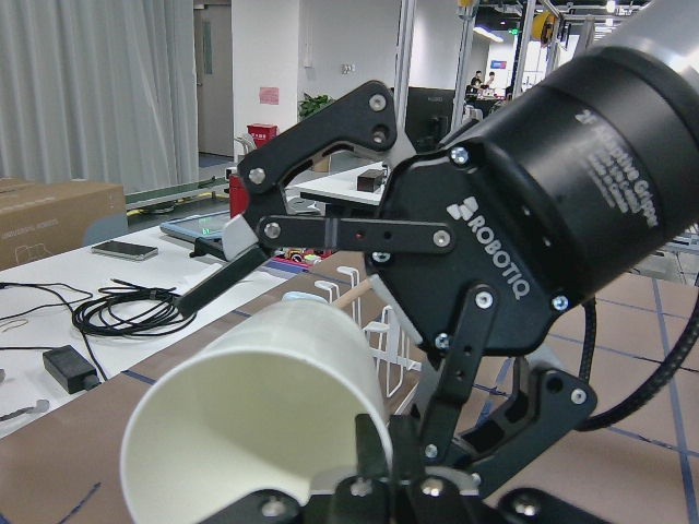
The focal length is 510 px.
Need depth of point (142, 460) from the camera. Around 158 mm
Depth reading at point (11, 465)? Around 544 mm
How far away does point (57, 297) sit from the point where this was shot? Around 1096 mm
need distance point (11, 465) to point (664, 83) Around 664 mm
Please report the distance between the lens and point (25, 389). Around 790 mm
